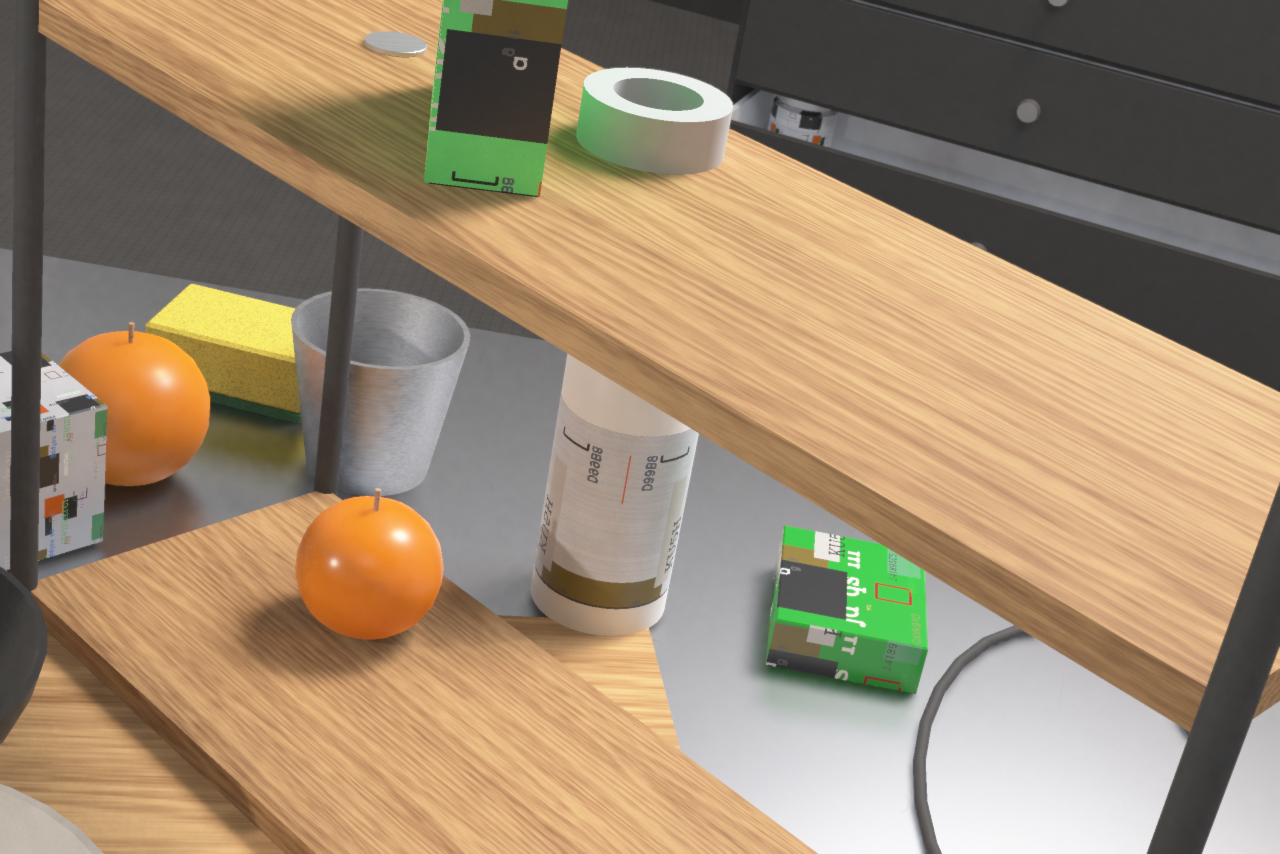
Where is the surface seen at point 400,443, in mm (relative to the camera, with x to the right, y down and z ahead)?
(-119, 8, 980)

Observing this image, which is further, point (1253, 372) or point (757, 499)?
point (1253, 372)

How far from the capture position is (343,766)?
78.6 cm

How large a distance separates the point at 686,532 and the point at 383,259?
1.93 metres

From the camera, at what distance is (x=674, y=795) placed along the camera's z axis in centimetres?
80.2

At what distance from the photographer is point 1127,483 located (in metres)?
0.53

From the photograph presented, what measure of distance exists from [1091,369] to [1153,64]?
1.79m

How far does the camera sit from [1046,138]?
2354 mm

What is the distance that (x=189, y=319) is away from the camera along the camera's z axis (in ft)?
3.45

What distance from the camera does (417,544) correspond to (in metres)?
0.84

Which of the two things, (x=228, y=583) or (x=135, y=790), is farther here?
(x=228, y=583)

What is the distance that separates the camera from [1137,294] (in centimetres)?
225.5

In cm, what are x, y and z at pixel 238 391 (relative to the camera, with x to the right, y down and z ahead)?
(-21.2, -1.9, 104.6)

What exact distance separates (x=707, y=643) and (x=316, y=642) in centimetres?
18.6

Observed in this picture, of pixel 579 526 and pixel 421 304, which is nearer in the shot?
pixel 579 526

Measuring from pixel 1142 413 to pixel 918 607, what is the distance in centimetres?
37.9

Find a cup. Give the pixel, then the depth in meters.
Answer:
[382,396], 0.958 meters

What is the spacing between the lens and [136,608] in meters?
0.86
